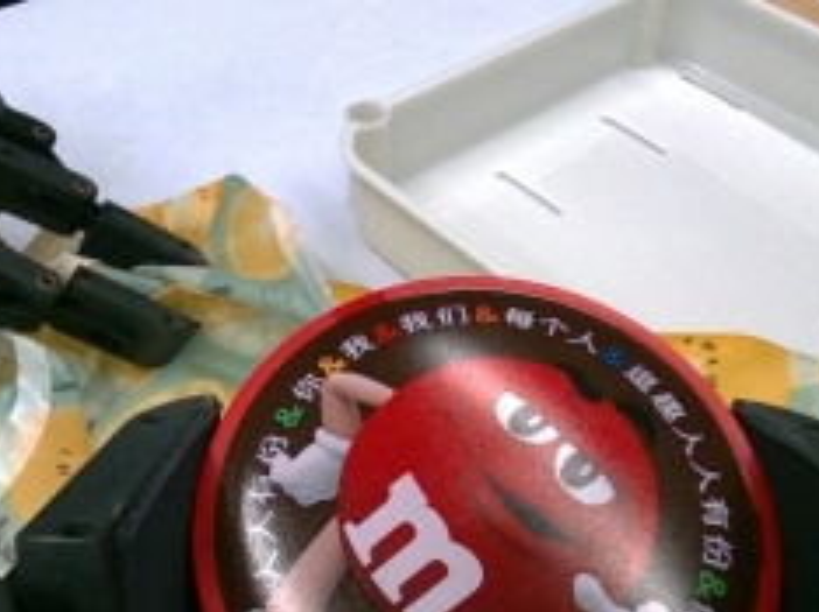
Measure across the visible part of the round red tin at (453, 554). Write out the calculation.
True size ≈ 6.4 cm
Edges: (197, 554), (771, 554)
Apparent size = 771 - 197 = 574 px
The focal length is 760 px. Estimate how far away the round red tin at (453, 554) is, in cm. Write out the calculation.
Distance = focal length · true size / apparent size = 760 · 6.4 / 574 = 8.5 cm
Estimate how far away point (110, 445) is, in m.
0.085
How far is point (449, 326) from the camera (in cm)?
9.6
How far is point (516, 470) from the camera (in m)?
0.087
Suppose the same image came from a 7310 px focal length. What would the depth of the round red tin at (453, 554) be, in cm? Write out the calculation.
Distance = focal length · true size / apparent size = 7310 · 6.4 / 574 = 81.5 cm
